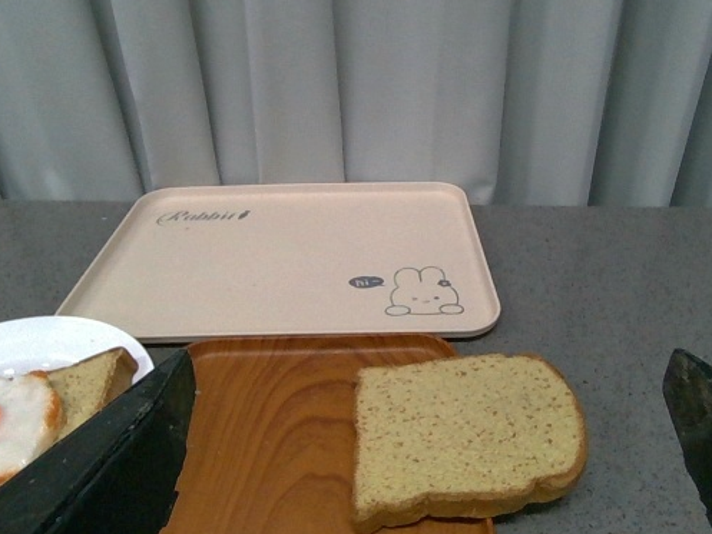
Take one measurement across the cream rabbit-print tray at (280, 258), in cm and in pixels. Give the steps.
Real span ≈ 37.6 cm
Edges: (90, 266), (485, 258)
Span in the image = √((485 - 90)² + (266 - 258)²) = 395 px
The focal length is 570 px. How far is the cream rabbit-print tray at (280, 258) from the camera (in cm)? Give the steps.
Depth = focal length × real span / span in the image = 570 × 37.6 / 395 = 54.3 cm
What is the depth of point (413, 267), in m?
0.547
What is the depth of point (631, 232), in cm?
60.1
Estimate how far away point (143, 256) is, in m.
0.568
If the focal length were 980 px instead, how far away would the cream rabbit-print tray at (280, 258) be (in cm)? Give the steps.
Depth = focal length × real span / span in the image = 980 × 37.6 / 395 = 93.3 cm
